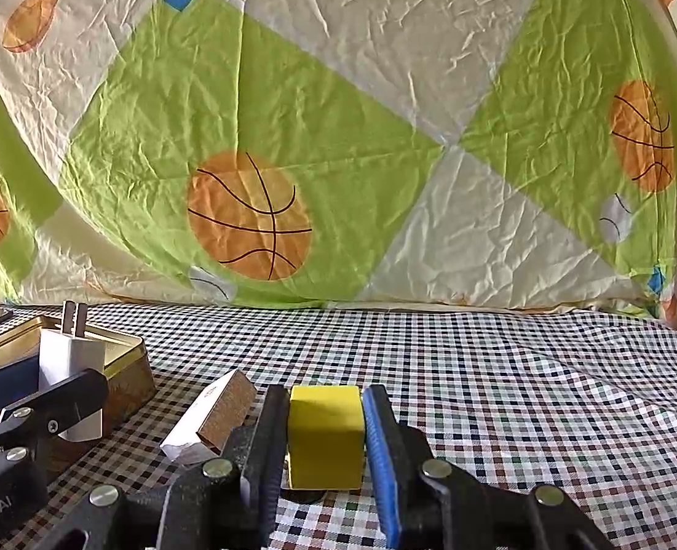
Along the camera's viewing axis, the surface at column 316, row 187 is 42 centimetres out.
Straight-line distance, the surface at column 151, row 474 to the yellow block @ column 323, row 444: 18 centimetres.
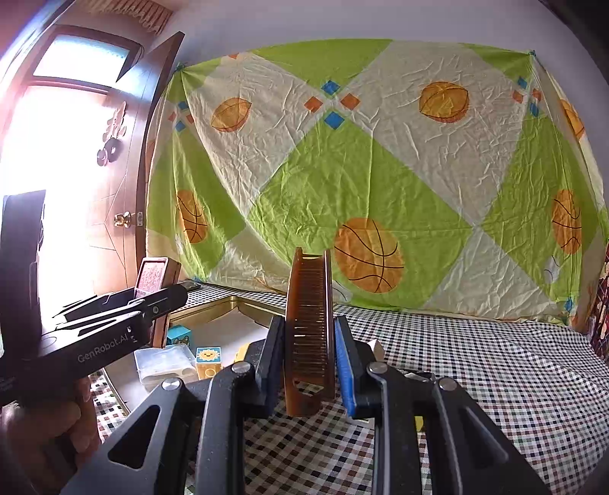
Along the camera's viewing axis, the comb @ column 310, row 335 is 11 centimetres out.
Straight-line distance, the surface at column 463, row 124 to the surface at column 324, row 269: 51 centimetres.
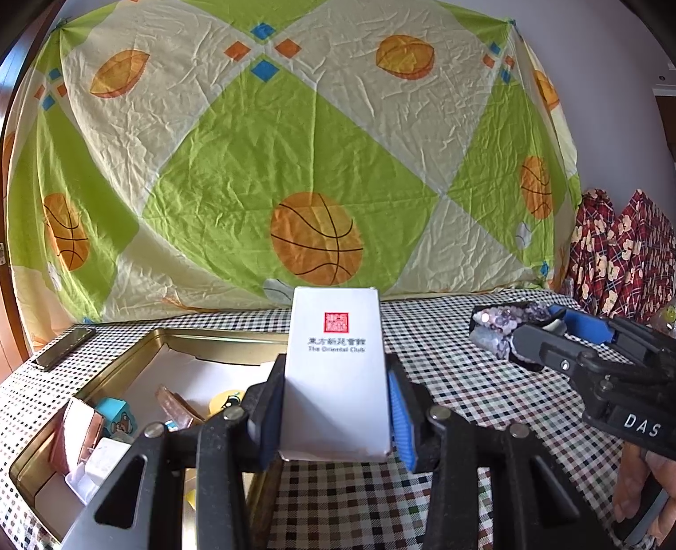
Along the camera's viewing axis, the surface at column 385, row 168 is 44 centimetres out.
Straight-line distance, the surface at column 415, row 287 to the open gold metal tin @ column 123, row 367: 49 centimetres.
